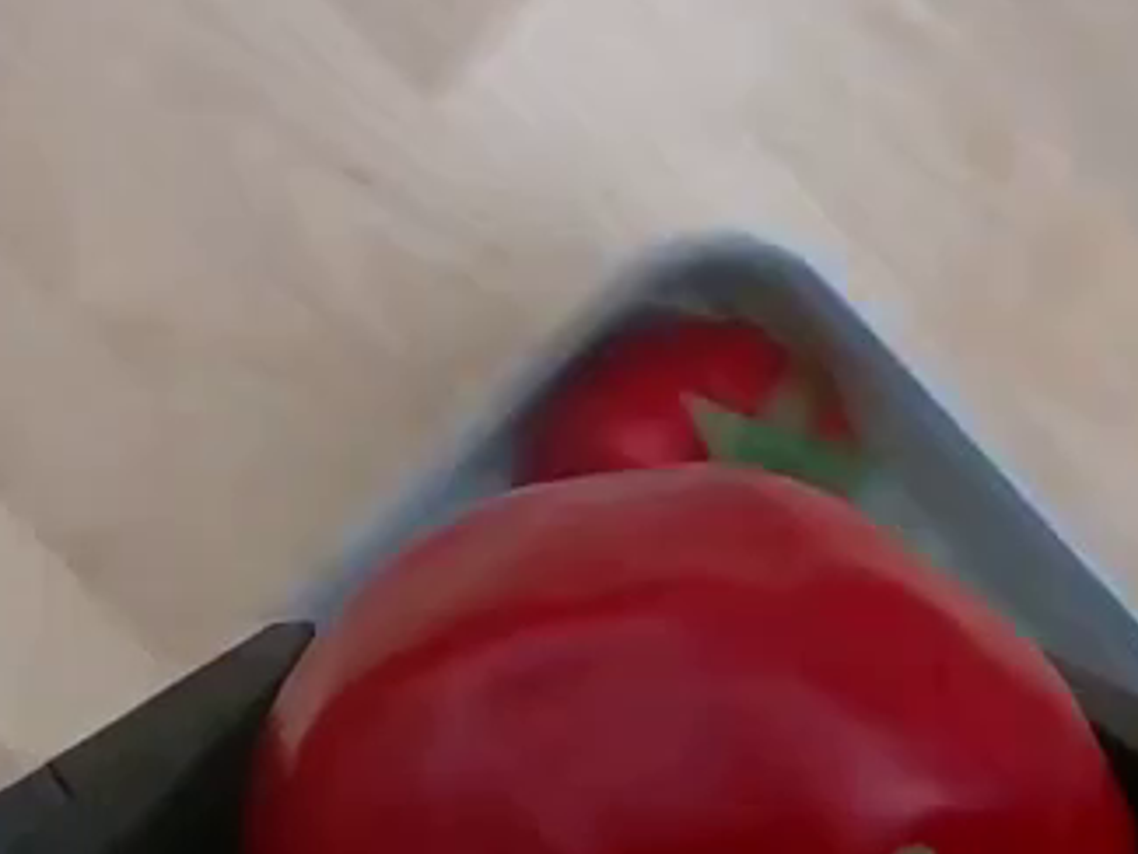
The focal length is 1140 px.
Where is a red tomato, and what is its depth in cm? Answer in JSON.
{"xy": [656, 698], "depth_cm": 6.6}
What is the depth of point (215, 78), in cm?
25.4
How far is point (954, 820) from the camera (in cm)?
6.5
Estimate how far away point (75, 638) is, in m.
0.280
